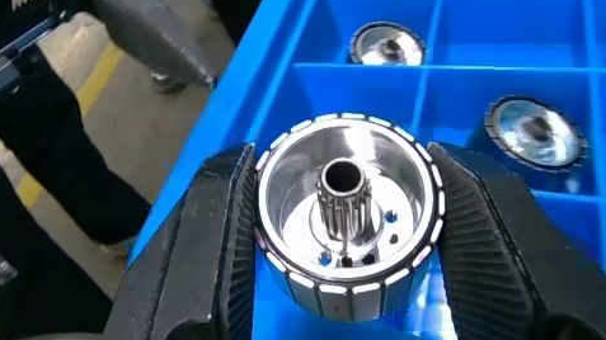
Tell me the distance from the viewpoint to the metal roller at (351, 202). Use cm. 8.4 centimeters
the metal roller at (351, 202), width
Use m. 0.032 meters
